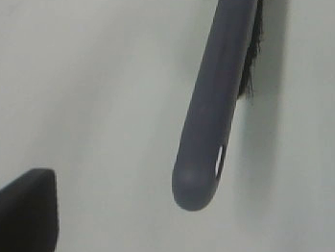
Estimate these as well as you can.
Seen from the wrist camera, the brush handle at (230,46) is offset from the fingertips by 0.6 inches right.
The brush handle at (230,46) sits 12.9 inches from the camera.
